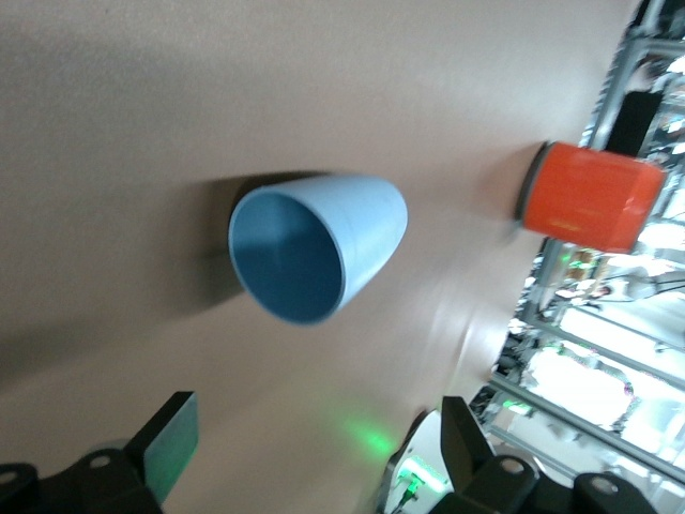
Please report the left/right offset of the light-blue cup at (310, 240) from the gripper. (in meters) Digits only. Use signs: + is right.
-0.012
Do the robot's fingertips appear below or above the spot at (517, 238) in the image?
below
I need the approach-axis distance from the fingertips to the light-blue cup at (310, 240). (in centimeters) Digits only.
10.7
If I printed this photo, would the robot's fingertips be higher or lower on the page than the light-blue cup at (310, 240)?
lower
